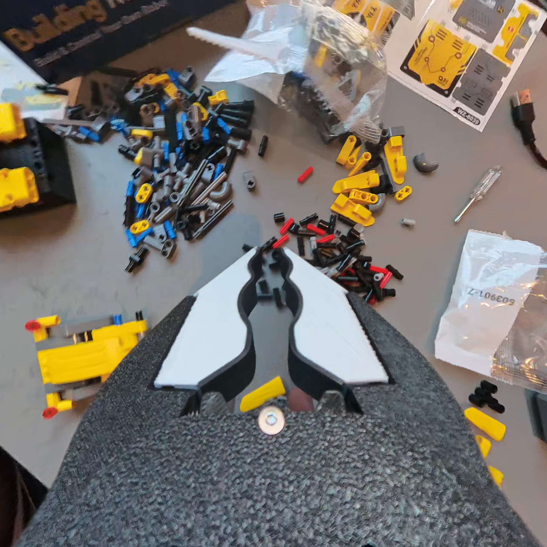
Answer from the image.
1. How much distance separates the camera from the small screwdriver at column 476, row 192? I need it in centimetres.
19.9 centimetres
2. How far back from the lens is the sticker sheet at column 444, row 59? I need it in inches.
8.1 inches
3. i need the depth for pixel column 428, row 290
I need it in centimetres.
20.1 centimetres
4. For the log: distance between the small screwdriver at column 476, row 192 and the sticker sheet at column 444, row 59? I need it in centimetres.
12.4 centimetres
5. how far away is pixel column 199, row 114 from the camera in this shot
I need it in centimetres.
18.6 centimetres
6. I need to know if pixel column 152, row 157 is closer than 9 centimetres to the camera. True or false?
false
